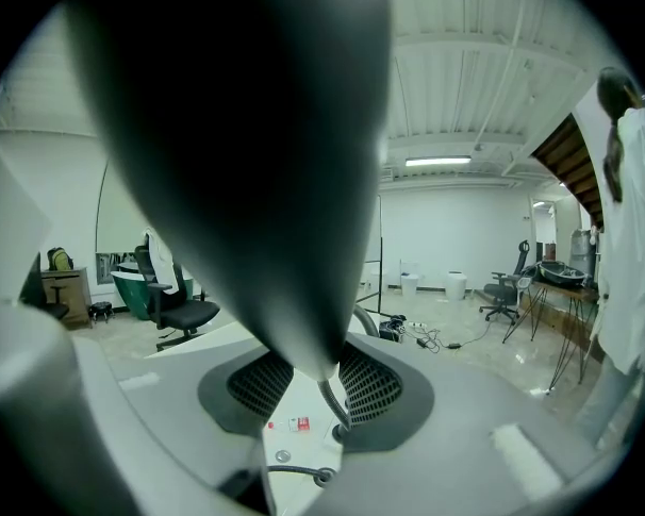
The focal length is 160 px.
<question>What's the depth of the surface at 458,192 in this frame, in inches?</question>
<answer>112.3 in</answer>
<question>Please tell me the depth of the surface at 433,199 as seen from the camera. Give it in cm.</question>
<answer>314.2 cm</answer>
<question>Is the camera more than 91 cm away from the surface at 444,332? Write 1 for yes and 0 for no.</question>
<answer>1</answer>
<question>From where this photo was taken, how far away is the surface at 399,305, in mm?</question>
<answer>2536 mm</answer>
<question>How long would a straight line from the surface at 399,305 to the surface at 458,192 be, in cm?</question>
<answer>290.7 cm</answer>
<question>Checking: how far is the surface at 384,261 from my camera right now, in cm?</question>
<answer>376.9 cm</answer>
